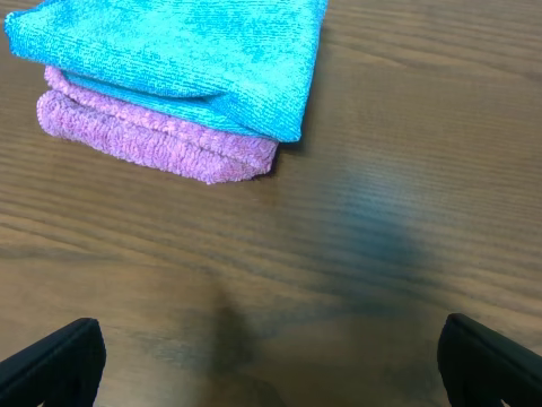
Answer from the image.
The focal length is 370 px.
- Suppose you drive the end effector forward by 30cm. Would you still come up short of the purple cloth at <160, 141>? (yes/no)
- No
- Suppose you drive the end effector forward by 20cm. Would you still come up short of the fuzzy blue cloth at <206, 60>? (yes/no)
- No
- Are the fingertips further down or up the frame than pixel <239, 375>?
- Up
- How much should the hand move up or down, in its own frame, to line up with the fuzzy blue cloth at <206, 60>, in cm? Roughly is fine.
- 6cm up
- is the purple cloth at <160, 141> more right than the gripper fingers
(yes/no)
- No
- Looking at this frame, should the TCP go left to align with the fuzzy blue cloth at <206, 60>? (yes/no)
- Yes
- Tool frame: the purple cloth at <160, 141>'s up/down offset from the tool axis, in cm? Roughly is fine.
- 1cm up
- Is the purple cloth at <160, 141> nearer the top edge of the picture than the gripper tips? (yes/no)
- Yes
